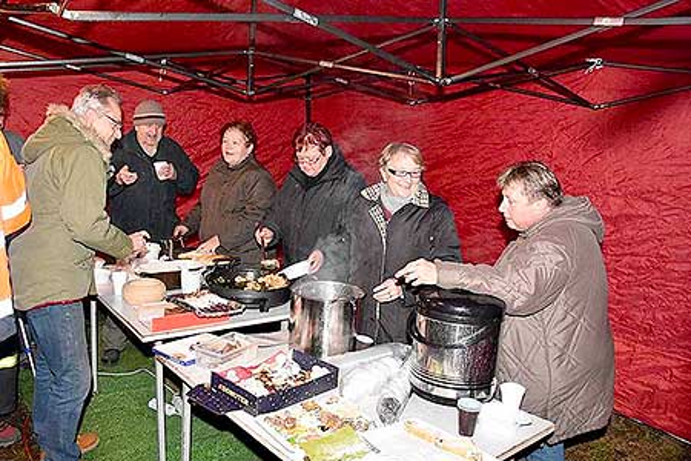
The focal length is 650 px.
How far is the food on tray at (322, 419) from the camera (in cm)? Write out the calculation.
Endpoints: (260, 419), (370, 425)
Real span ≈ 38.5 cm
Span in the image = √((370 − 260)² + (425 − 419)²) = 110 px
Depth = focal length × real span ÷ span in the image = 650 × 38.5 ÷ 110 = 227.5 cm
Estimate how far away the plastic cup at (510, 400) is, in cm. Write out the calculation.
Endpoints: (512, 382), (512, 421)
Real span ≈ 14.0 cm
Span in the image = 421 − 382 = 39 px
Depth = focal length × real span ÷ span in the image = 650 × 14.0 ÷ 39 = 233.3 cm
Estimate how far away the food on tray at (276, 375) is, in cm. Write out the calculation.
Endpoints: (219, 373), (332, 371)
Real span ≈ 43.9 cm
Span in the image = √((332 − 219)² + (373 − 371)²) = 113 px
Depth = focal length × real span ÷ span in the image = 650 × 43.9 ÷ 113 = 252.5 cm
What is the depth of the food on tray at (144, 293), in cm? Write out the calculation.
Endpoints: (122, 295), (165, 287)
Real span ≈ 24.2 cm
Span in the image = √((165 − 122)² + (295 − 287)²) = 44 px
Depth = focal length × real span ÷ span in the image = 650 × 24.2 ÷ 44 = 357.5 cm
